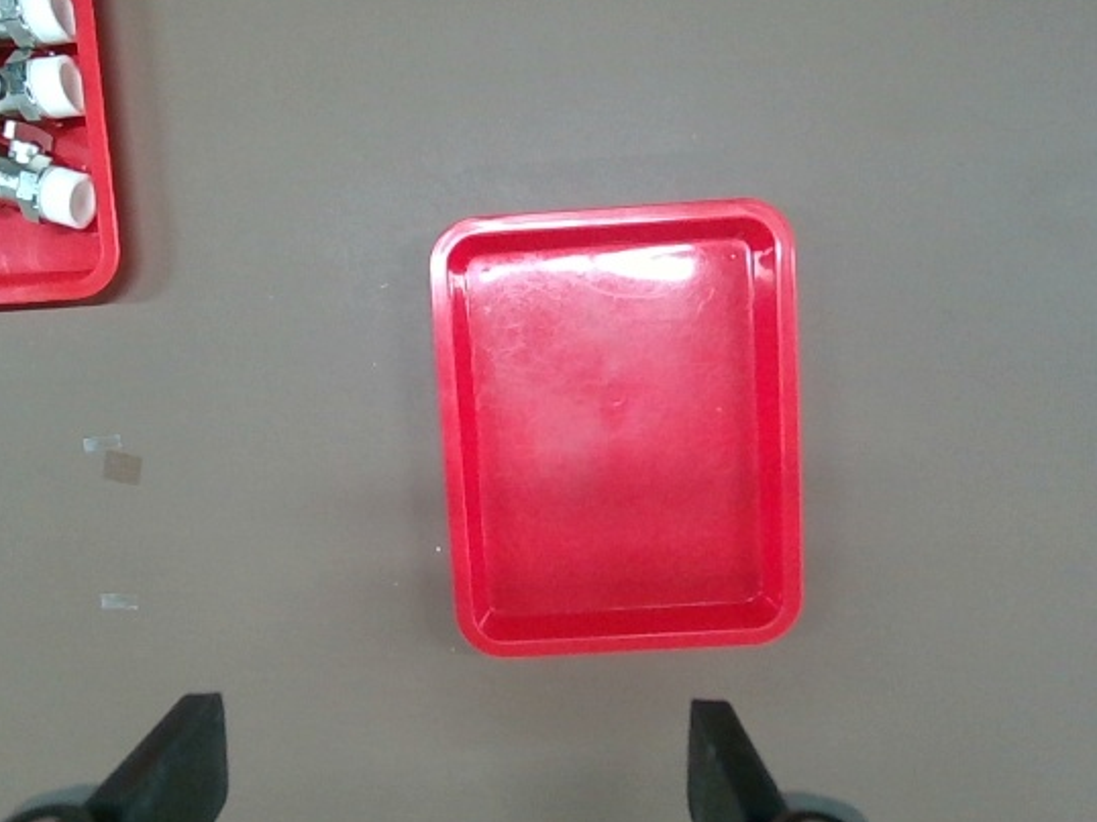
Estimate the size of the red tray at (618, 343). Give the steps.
Actual size ≈ 32.8 cm
Opposite edges: (609, 210), (632, 648)
Size in the image = sqrt((632 - 609)^2 + (648 - 210)^2) = 439 px
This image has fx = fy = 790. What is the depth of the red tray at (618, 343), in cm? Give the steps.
Distance = focal length * actual size / size in the image = 790 * 32.8 / 439 = 59.0 cm
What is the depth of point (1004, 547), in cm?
61.5
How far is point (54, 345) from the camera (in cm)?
62.2
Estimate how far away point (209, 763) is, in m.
0.145
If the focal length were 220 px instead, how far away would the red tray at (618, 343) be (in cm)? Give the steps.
Distance = focal length * actual size / size in the image = 220 * 32.8 / 439 = 16.4 cm
